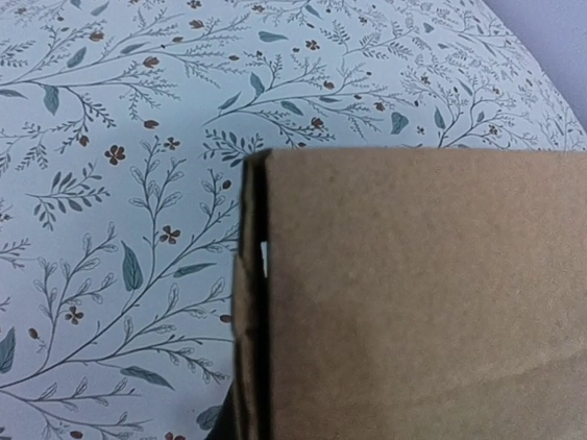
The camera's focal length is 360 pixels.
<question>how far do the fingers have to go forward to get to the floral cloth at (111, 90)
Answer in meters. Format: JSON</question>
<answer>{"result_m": 0.232}</answer>
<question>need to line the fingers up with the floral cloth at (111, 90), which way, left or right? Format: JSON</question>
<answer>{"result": "left"}</answer>
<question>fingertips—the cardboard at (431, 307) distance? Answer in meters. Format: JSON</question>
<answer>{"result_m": 0.053}</answer>
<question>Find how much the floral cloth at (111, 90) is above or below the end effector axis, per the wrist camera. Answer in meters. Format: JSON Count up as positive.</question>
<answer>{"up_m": 0.042}</answer>
